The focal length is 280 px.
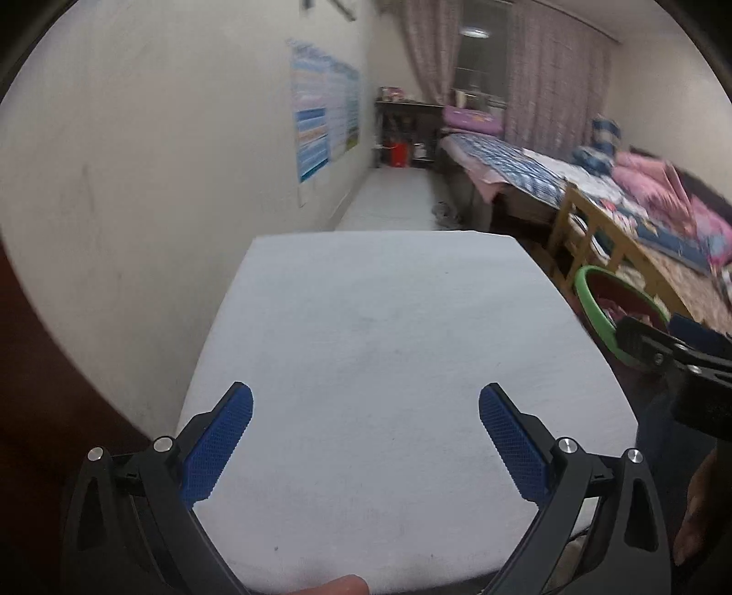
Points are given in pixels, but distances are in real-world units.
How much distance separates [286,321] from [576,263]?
2.997ft

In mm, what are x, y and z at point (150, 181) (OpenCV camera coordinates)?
(-356, -210, 325)

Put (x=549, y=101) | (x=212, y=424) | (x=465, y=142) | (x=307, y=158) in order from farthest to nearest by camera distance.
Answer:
(x=549, y=101) > (x=465, y=142) > (x=307, y=158) > (x=212, y=424)

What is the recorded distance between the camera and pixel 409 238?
528 mm

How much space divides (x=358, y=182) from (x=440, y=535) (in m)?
2.139

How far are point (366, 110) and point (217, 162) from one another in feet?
6.587

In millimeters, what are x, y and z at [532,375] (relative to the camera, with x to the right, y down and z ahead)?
(202, 81, 292)

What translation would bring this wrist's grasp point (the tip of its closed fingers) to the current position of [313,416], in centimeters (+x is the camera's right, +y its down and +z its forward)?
(-5.2, 7.2, 13.2)

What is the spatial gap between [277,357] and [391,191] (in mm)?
2006

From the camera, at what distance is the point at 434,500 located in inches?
7.73

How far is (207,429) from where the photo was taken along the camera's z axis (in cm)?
7.3

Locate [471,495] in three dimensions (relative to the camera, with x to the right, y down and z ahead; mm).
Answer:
(93, 165, 196)

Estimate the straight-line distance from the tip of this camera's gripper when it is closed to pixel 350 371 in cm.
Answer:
17.9

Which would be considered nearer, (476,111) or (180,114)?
(180,114)

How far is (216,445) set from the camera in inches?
2.95

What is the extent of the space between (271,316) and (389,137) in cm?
287.7

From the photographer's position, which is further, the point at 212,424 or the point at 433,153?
the point at 433,153

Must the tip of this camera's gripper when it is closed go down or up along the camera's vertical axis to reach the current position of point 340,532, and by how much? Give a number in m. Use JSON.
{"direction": "down", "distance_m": 0.148}

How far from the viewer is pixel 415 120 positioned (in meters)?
2.460

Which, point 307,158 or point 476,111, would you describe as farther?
point 476,111

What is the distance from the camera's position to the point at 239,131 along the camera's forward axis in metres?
0.530

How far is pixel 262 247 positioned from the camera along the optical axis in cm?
51.0

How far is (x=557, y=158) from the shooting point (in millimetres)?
2388

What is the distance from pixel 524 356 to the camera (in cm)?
31.4

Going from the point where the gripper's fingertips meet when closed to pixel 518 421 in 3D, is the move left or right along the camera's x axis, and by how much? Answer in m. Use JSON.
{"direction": "right", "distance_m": 0.050}

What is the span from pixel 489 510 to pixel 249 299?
1.320 ft

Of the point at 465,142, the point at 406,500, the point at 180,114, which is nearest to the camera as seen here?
the point at 406,500
